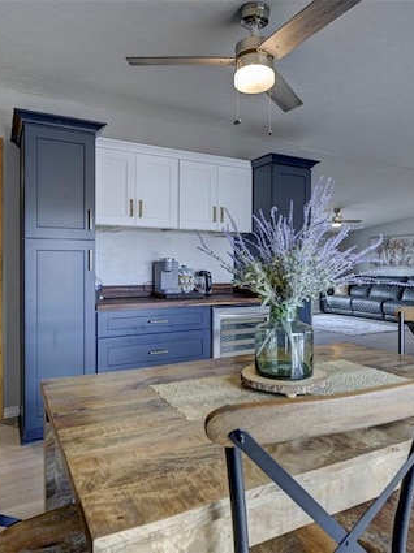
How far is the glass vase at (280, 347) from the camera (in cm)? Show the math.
Edge pixels: (273, 313), (273, 379)
Actual size ≈ 21.7 cm
Apparent size = 379 − 313 = 66 px
Focal length ≈ 400 px
Depth = focal length × actual size ÷ apparent size = 400 × 21.7 ÷ 66 = 131.5 cm
